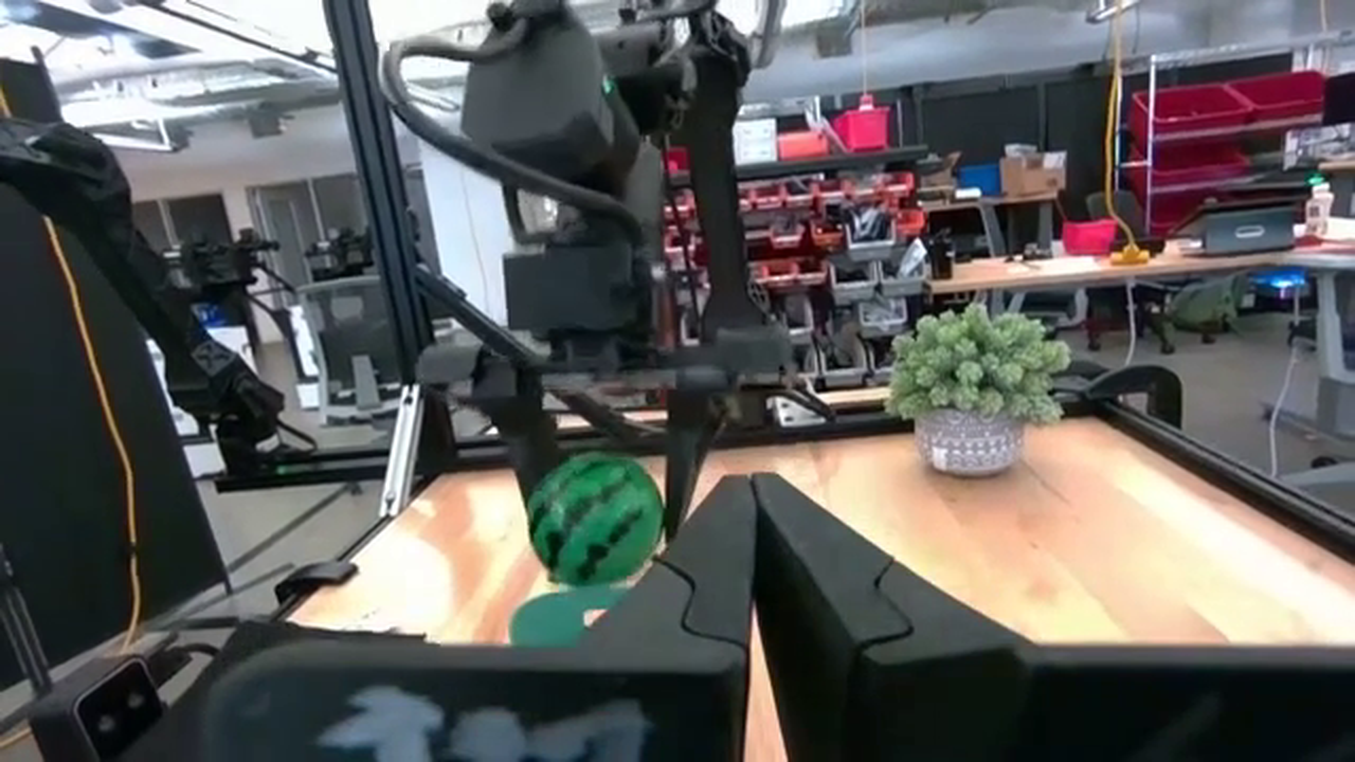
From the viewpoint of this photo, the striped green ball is 28.6 cm away.
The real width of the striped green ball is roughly 5.6 cm.
